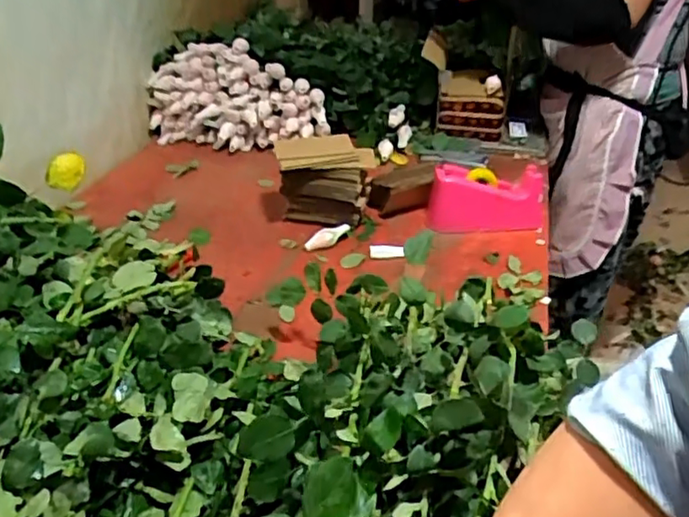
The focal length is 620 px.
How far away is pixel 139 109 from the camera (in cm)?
145.9

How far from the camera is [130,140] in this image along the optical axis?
1512 millimetres

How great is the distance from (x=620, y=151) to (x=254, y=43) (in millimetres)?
897

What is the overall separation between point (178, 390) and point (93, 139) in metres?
0.983

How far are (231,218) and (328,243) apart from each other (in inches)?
8.93

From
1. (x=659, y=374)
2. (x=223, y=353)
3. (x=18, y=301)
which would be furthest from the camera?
(x=223, y=353)

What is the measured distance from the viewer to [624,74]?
1.417 meters

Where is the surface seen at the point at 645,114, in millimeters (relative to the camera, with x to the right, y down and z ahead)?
(698, -335, 1437)

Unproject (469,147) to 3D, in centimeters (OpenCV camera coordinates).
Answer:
(30.3, -26.8, 150.0)

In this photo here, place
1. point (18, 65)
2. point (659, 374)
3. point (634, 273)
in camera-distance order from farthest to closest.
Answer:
point (634, 273) > point (18, 65) > point (659, 374)

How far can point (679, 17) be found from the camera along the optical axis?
1379 millimetres

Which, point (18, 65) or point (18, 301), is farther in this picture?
point (18, 65)

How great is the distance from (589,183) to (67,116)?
48.29 inches

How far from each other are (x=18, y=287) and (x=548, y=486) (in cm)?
62.4

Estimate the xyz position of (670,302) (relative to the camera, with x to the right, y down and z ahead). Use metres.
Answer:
(1.254, 0.170, 2.381)

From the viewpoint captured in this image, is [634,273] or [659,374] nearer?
[659,374]

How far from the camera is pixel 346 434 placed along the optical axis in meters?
0.539

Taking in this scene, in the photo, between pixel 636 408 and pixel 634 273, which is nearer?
pixel 636 408

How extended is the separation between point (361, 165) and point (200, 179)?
406 mm

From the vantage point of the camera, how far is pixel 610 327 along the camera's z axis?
7.685 feet

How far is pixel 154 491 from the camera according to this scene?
63.1 centimetres

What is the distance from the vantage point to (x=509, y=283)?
102.0 cm

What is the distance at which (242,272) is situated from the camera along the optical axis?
3.365 feet
